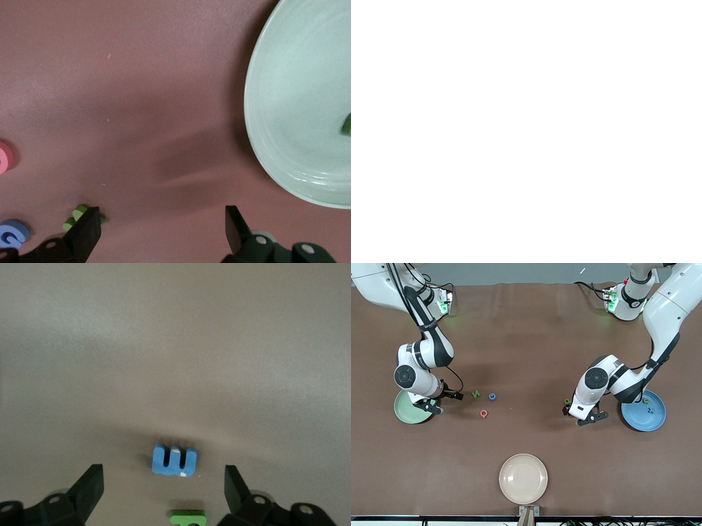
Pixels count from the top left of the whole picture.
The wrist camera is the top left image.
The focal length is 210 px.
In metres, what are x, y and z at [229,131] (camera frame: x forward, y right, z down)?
(0.184, 0.046, -0.001)

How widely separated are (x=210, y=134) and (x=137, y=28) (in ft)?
0.340

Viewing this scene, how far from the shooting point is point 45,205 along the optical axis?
212 mm

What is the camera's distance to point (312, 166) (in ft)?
0.614

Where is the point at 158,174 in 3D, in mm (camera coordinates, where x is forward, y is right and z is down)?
(199, -17, 39)

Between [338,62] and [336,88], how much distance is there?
20mm

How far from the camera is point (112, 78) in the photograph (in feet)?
0.564

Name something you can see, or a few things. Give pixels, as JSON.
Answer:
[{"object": "green letter", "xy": [346, 124]}]

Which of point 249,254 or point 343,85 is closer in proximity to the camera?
point 249,254

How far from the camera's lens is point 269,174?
0.550 feet

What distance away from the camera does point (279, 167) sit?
177 millimetres

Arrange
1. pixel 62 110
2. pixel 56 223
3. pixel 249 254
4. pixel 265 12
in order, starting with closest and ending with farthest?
pixel 249 254, pixel 265 12, pixel 62 110, pixel 56 223

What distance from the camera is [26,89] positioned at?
0.175 metres

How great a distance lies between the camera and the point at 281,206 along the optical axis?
8.18 inches

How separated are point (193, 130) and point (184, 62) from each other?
0.057m

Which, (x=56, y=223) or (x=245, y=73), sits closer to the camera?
(x=245, y=73)

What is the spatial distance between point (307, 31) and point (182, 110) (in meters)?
0.110

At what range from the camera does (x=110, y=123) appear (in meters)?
0.184
